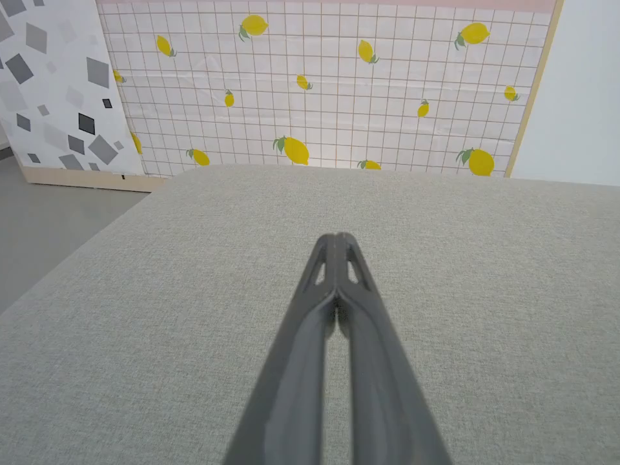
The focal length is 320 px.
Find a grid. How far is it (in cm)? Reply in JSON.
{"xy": [352, 118], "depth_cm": 98.1}
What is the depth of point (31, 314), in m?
0.272
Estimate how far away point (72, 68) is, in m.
0.986
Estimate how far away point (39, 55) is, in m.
0.971
